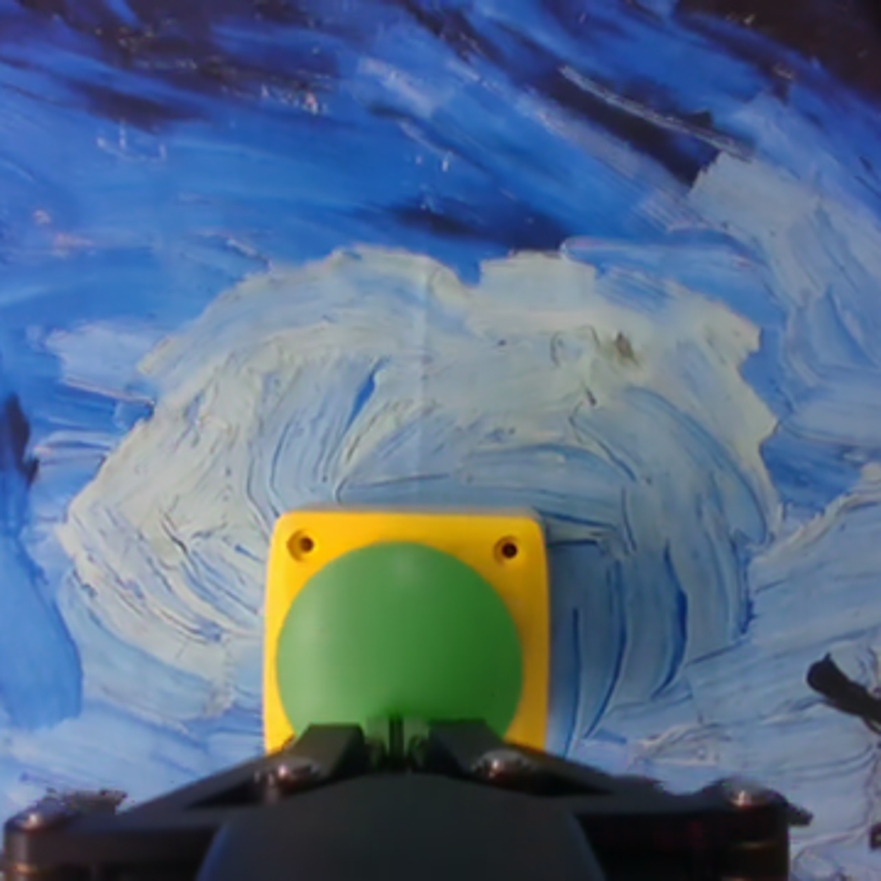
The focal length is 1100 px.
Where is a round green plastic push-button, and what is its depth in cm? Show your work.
Location: (400, 647)
Edge pixels: (280, 636), (517, 639)
Span in pixels = √((517 - 280)² + (639 - 636)²) = 237 px
True span ≈ 5.6 cm
Depth = focal length · true span / span in pixels = 1100 · 5.6 / 237 = 26.0 cm
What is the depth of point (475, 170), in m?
0.346
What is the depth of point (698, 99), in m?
0.340
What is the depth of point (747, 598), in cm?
33.2
